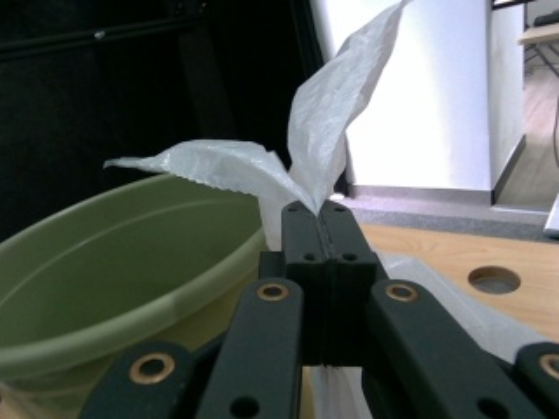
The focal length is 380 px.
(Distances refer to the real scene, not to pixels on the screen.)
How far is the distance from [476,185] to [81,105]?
1634 millimetres

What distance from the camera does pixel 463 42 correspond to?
58.78 inches

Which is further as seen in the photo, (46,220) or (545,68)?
(545,68)

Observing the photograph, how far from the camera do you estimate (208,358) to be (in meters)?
0.06

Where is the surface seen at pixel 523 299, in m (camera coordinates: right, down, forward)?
(0.236, 0.087, 0.366)

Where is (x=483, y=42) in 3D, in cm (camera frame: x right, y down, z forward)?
(78.9, -64.7, 146.0)

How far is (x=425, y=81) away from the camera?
5.361 feet

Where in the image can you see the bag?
(322, 131)

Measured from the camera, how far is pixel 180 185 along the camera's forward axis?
0.33 m

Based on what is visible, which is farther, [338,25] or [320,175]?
[338,25]

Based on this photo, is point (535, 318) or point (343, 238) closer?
point (343, 238)

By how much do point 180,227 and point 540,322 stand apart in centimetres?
33.3

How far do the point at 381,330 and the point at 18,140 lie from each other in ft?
4.32

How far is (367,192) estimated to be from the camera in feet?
6.79

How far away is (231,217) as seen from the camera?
318 mm

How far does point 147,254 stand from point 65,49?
1055 millimetres

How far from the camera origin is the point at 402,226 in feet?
5.96

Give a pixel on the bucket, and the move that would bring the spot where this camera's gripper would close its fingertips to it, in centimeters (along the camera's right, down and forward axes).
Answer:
(86, 295), offset (-16.7, 6.4, 19.7)

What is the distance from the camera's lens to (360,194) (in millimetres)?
2100
